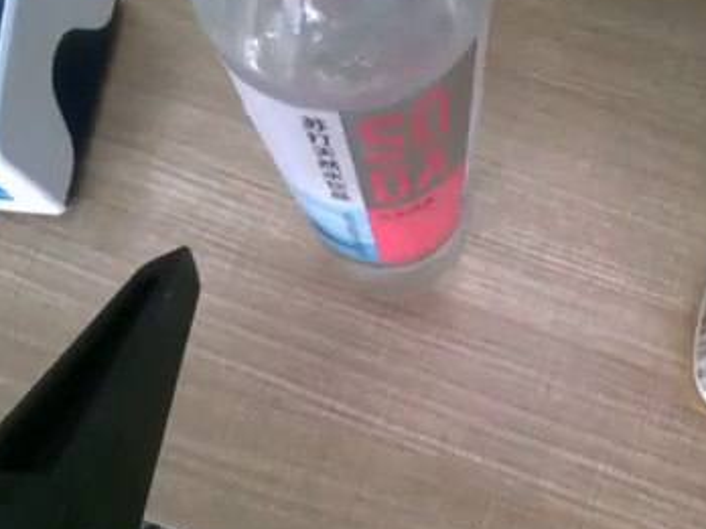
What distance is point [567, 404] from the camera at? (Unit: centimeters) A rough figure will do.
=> ~24 centimeters.
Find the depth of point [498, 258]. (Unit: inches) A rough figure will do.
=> ~10 inches.
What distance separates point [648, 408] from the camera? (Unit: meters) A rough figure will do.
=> ~0.24 meters.
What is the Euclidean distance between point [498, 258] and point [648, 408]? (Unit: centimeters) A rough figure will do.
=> ~8 centimeters.
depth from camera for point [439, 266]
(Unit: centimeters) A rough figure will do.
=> ~25 centimeters.
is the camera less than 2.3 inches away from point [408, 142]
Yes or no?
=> No.
